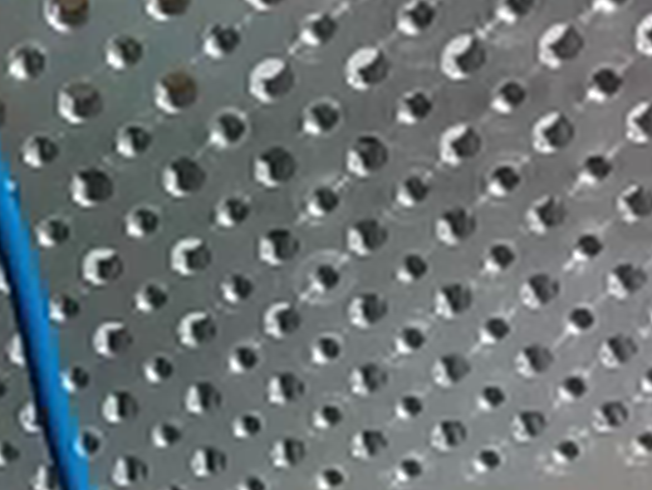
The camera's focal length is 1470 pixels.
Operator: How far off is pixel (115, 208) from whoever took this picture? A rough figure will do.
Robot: about 32 centimetres
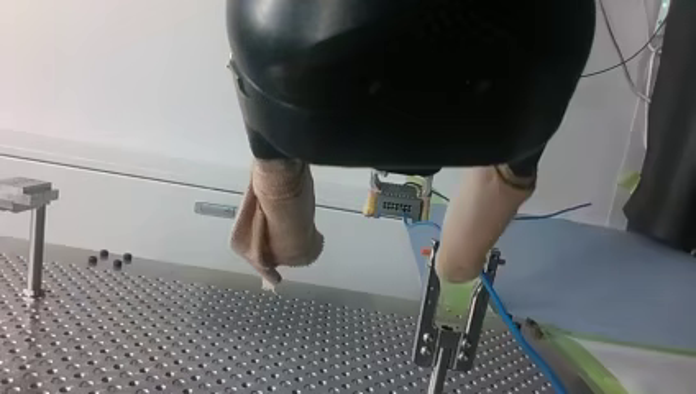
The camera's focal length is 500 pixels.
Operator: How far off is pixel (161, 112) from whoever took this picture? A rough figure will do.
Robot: about 121 centimetres
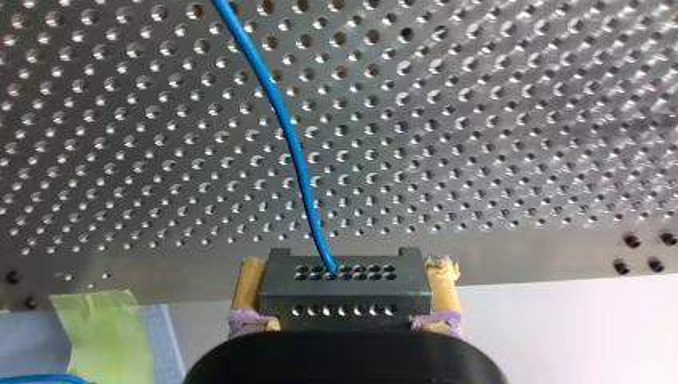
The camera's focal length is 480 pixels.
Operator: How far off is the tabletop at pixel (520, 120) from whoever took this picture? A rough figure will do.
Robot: about 32 centimetres
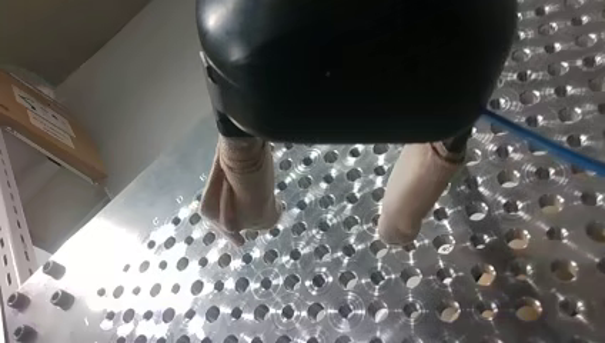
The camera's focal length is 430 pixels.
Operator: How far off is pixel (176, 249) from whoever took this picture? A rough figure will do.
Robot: about 25 centimetres
